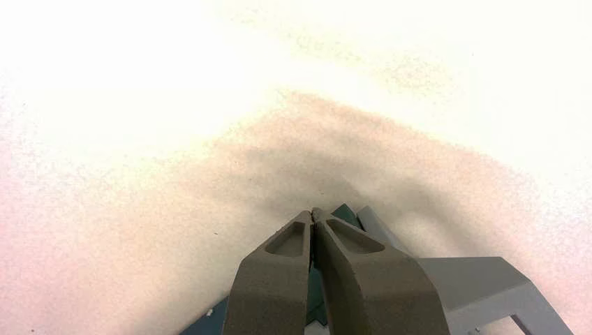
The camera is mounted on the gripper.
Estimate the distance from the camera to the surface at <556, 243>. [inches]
8.7 inches
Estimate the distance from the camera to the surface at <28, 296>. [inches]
9.3 inches
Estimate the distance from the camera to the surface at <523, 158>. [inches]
8.1 inches
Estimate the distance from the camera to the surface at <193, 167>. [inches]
8.2 inches
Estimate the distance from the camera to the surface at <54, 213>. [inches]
8.6 inches
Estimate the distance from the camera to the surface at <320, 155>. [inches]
8.1 inches
